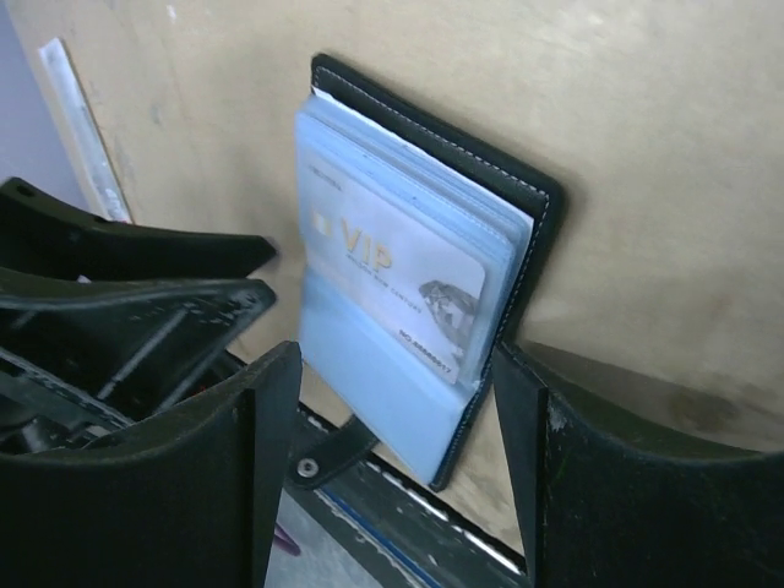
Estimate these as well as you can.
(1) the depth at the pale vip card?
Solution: 0.157 meters
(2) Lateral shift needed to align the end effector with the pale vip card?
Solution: 0.004 meters right
